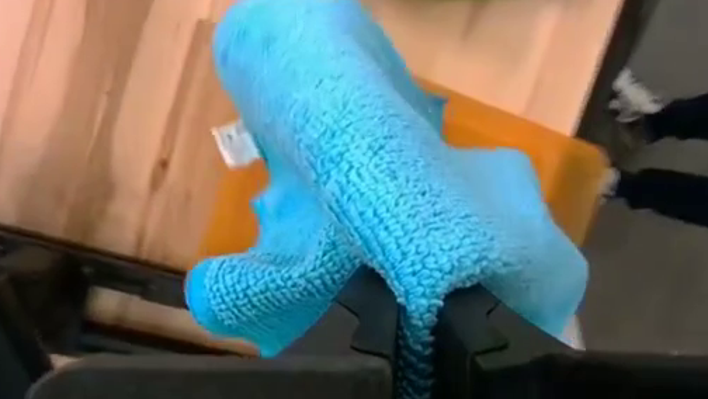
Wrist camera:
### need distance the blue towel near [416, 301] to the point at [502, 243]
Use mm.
20 millimetres

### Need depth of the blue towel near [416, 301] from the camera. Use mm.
79 millimetres

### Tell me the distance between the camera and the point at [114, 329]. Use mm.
358 millimetres

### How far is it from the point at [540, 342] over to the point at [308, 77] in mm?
75 millimetres

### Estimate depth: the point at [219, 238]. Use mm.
328 millimetres

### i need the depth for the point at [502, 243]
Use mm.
83 millimetres

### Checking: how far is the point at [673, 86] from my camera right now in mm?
1214 millimetres

